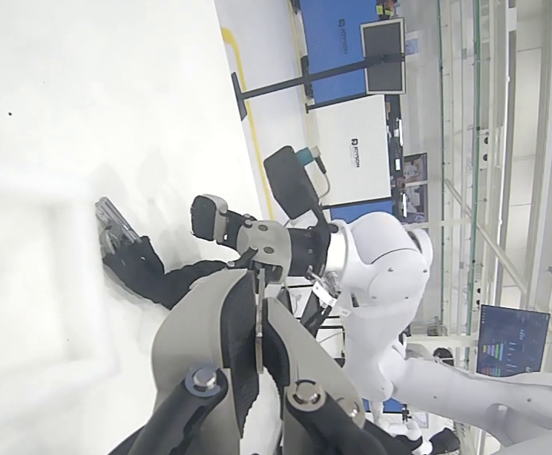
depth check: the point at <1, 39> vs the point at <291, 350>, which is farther The point at <1, 39>.
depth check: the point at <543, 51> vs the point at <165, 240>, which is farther The point at <543, 51>.
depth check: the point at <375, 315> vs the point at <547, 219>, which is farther The point at <547, 219>.
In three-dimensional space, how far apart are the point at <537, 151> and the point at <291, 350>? 550.8 cm.
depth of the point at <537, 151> 453.5 cm.
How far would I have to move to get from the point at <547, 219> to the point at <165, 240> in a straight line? 526.0 cm.
